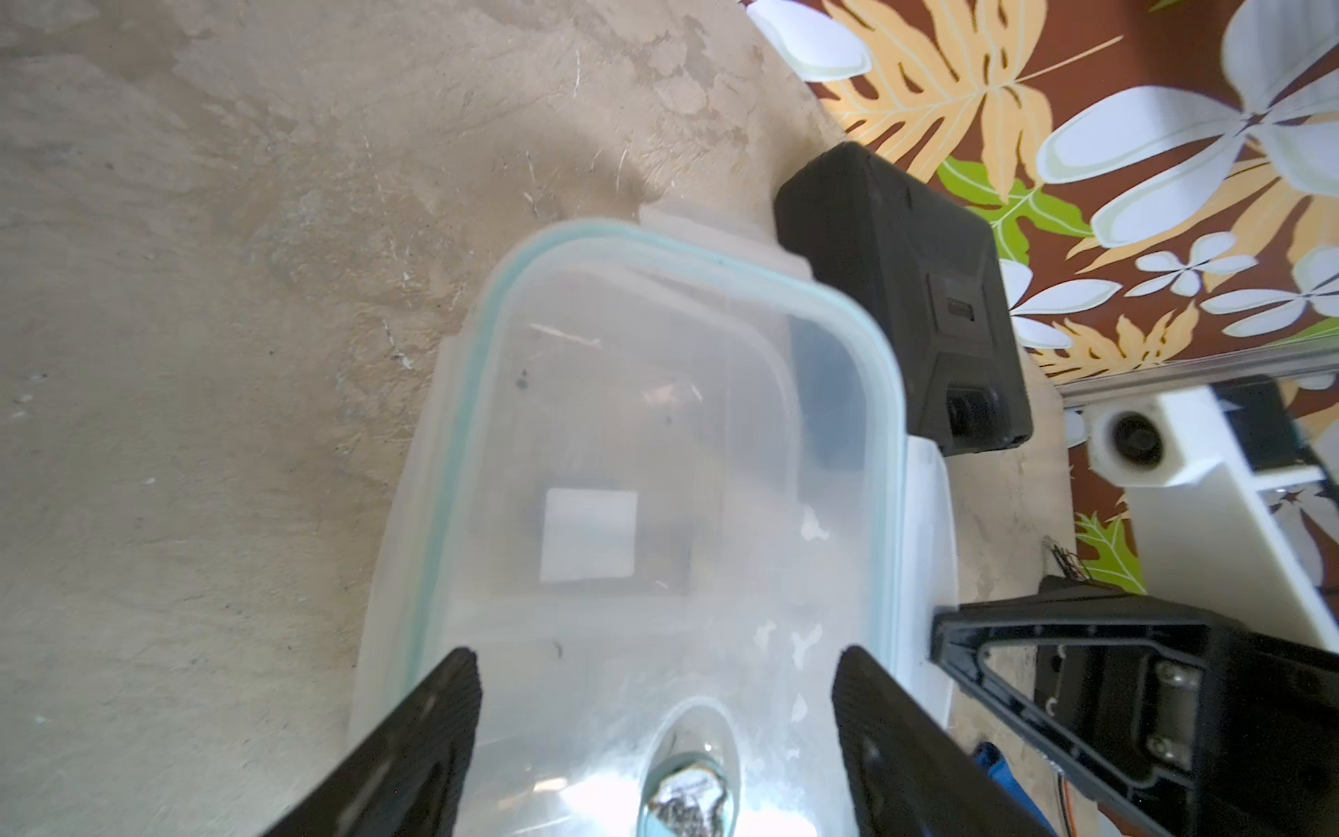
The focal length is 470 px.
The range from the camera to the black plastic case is 12.2 inches.
